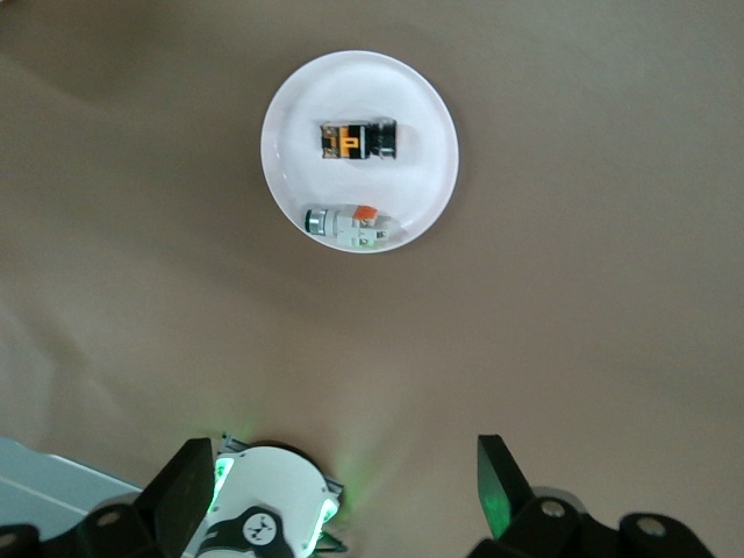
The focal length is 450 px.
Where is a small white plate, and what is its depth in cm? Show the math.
Position in the image: (350, 84)
Edges: (262, 152), (457, 152)
Span in pixels = 457 - 262 = 195 px
Actual span ≈ 18.1 cm
Distance from the camera = focal length × actual span / span in pixels = 450 × 18.1 / 195 = 41.8 cm
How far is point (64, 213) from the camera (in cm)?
51.0
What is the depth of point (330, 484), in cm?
64.4
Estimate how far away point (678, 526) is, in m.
0.094
